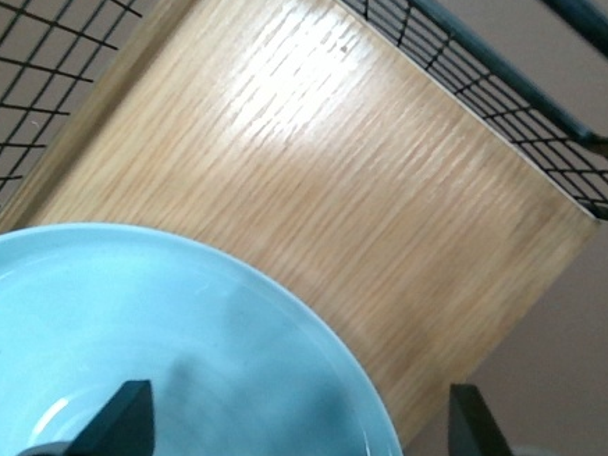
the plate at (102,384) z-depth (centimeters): 17.6
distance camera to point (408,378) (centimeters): 17.7
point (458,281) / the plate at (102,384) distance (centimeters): 11.7
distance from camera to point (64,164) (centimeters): 17.7
